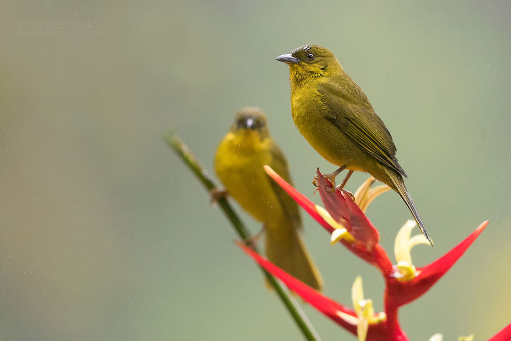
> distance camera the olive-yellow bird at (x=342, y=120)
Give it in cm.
59.4 centimetres
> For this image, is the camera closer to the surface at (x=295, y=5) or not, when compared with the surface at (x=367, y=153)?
nope
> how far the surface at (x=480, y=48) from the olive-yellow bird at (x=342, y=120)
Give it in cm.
33.5 centimetres
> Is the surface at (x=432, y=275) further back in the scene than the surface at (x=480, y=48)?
nope
